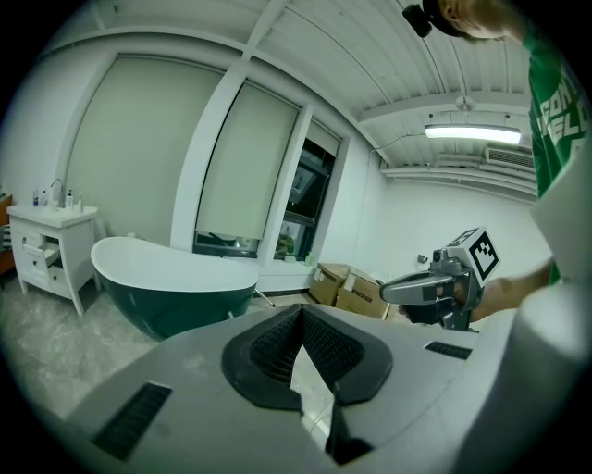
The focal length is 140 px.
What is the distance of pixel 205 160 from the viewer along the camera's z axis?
1051mm

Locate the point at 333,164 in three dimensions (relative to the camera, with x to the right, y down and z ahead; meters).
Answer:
(0.556, -1.169, 2.085)

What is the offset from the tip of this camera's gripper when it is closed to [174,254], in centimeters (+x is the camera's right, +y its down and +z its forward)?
(-110.3, 10.3, 87.1)

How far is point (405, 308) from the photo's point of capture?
0.564 feet

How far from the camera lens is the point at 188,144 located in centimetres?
99.8

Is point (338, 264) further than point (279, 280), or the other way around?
point (338, 264)

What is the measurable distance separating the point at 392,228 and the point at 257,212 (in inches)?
101.54

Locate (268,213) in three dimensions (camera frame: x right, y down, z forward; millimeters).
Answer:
(-374, -282, 1681)

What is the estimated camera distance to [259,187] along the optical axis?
1.539m

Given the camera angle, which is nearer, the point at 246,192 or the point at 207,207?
the point at 207,207

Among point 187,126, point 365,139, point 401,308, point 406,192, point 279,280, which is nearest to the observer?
point 401,308

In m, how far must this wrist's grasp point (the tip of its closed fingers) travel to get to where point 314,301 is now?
2.049

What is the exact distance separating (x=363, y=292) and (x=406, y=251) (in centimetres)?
166.7

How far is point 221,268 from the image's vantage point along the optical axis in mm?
1130

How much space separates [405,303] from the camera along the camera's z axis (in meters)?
0.155

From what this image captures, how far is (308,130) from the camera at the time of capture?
5.510 feet

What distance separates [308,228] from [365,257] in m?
1.503

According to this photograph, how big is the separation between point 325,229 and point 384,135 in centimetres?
191.2

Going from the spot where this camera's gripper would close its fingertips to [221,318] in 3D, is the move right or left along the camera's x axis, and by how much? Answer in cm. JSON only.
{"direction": "left", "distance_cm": 60.8}

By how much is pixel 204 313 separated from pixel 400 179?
367.7cm

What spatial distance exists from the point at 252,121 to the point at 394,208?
2.895 metres

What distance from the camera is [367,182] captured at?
2.318 metres

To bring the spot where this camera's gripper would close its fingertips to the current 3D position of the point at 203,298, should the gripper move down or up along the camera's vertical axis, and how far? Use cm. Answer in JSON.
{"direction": "down", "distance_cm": 33.4}

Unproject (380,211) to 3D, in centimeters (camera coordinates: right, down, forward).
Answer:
(177.4, -54.0, 277.1)

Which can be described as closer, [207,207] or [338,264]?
[207,207]

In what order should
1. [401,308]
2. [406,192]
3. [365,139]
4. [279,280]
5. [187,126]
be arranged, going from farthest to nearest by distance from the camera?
[406,192] > [365,139] > [279,280] > [187,126] > [401,308]

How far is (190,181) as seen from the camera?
1.021 meters
